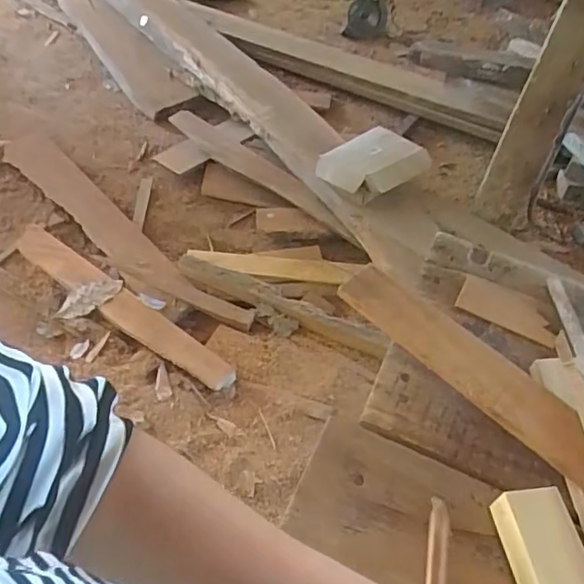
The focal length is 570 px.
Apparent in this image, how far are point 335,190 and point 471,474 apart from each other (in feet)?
4.65

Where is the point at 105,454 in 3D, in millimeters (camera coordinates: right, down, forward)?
(-91, 79, 278)

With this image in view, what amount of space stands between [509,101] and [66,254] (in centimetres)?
170.4

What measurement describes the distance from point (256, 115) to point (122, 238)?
0.65m

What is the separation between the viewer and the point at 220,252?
5.946 feet

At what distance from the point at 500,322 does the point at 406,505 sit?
0.769ft

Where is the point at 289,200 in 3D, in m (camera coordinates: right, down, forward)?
(-0.007, -0.297, 1.858)

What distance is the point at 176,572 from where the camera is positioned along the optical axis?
0.863 feet

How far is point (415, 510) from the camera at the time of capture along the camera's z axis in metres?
0.46

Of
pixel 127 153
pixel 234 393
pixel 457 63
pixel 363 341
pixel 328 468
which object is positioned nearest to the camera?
pixel 328 468

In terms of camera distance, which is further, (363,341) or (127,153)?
(127,153)

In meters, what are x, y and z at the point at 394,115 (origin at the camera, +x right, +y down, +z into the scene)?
(0.450, -0.771, 2.499)

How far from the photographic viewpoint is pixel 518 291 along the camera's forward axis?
2.086 feet

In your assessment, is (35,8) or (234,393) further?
(35,8)

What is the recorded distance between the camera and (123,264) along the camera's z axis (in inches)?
64.19

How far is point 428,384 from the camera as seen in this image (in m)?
0.54

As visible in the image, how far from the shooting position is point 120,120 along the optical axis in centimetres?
217.3

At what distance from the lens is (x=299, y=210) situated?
1.86 metres

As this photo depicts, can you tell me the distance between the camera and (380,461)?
48.4 centimetres

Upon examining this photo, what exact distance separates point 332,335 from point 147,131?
1120 millimetres

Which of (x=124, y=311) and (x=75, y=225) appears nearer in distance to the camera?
(x=124, y=311)

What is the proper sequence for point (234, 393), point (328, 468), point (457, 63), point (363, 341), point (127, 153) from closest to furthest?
point (328, 468), point (234, 393), point (363, 341), point (127, 153), point (457, 63)

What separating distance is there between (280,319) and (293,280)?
0.18m
